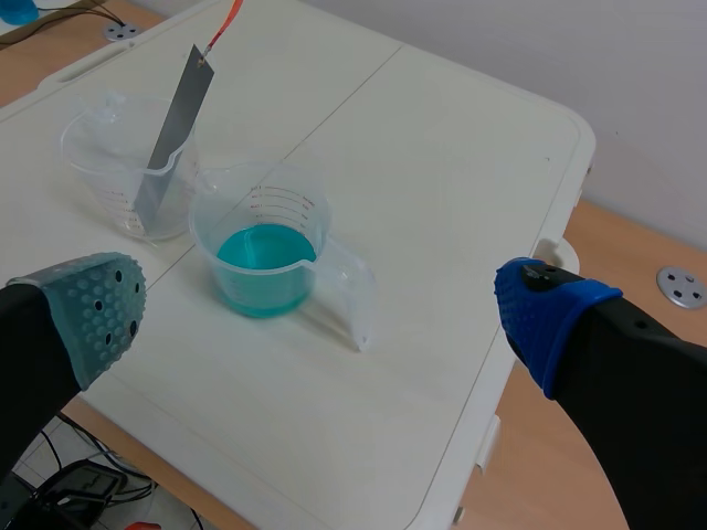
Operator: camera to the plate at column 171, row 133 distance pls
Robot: About 32.4 cm
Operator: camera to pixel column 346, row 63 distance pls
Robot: About 54.6 cm
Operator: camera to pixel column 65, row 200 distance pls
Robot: About 38.5 cm
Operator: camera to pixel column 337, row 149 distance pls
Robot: About 46.0 cm
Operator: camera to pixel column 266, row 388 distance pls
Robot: About 31.7 cm
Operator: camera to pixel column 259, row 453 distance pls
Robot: About 29.2 cm
